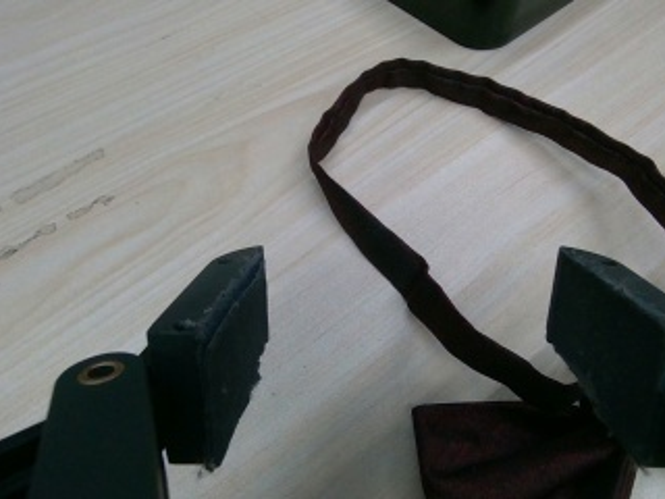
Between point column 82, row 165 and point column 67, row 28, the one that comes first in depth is point column 82, row 165.
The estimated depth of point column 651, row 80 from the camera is 19.7 cm.
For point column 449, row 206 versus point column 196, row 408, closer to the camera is point column 196, row 408.
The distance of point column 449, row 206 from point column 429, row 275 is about 3.3 cm.
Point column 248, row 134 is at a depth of 20.0 cm.
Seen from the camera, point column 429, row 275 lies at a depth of 15.4 cm.
